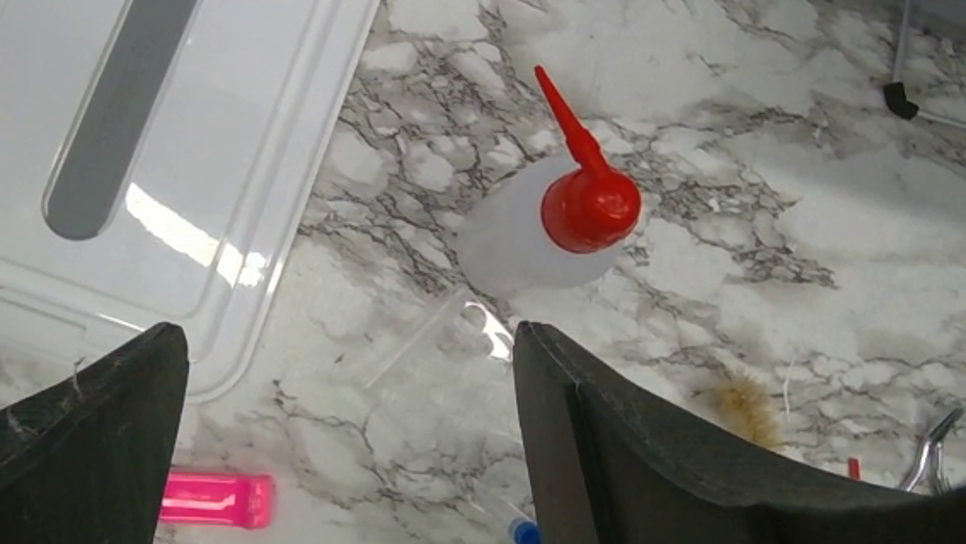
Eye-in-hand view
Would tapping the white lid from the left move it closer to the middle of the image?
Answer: yes
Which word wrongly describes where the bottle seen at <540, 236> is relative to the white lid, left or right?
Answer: left
